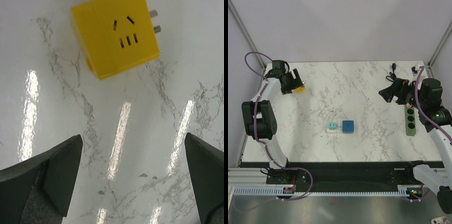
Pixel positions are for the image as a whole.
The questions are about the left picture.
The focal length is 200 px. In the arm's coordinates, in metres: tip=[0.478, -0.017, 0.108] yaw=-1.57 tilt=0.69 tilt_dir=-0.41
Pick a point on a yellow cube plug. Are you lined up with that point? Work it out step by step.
Yellow cube plug: at (115, 34)
Where the gripper would land if lowered vertically: (109, 112)
Error right in the image ≈ -0.005 m, ignoring height (the point only appears right of the landing spot because of the viewpoint)
Error up in the image ≈ 0.078 m
Image right, in the arm's axes = (cos(yaw), sin(yaw)) = (cos(-1.57), sin(-1.57)) = (0.001, -1.000)
Image up, in the arm's axes = (-sin(yaw), cos(yaw)) = (1.000, 0.001)
Move = error right · image right + error up · image up = -0.005 · (0.001, -1.000) + 0.078 · (1.000, 0.001) = (0.078, 0.005) m
Goal = tip + move = (0.478, -0.017) + (0.078, 0.005) = (0.556, -0.012) m
Length of the move = √(0.078² + 0.005²) = 0.078 m
Lined up (within 0.02 m)? 0.078 ≥ 0.02, so no
